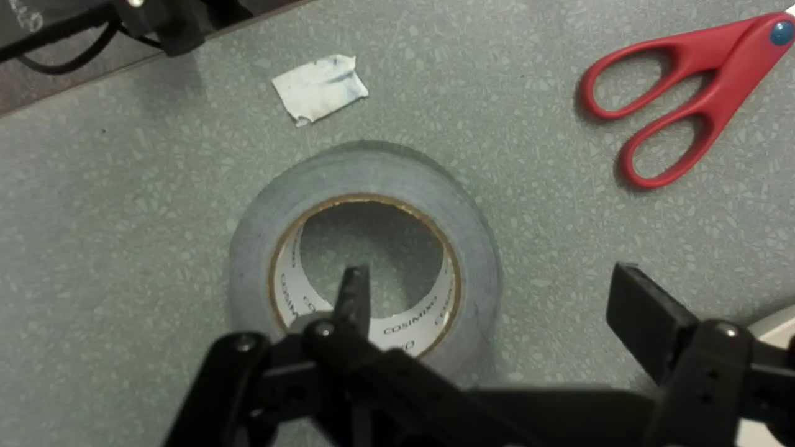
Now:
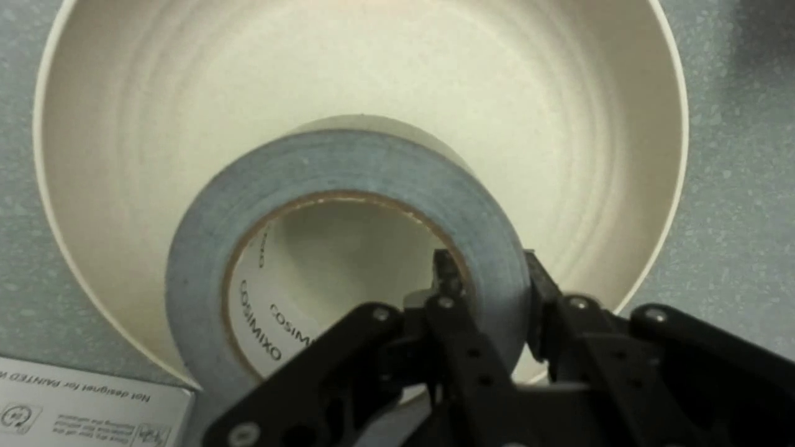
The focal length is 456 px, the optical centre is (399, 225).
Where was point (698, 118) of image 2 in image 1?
out of view
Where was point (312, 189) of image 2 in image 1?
moved
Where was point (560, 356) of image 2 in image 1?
on the gripper
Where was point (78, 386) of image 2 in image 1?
out of view
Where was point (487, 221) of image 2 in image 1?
moved
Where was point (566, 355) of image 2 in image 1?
on the gripper
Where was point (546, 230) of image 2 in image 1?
out of view
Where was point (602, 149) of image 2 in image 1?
out of view
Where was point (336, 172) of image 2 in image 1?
moved
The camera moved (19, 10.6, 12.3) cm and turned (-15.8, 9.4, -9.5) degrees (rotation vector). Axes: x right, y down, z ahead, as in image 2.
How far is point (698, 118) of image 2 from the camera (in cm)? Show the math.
Same point in image 1: out of view, so can't triangulate
Depth ≈ 20.2 cm
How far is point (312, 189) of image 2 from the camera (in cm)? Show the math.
Same point in image 1: it moved, so can't triangulate
Depth ≈ 13.3 cm
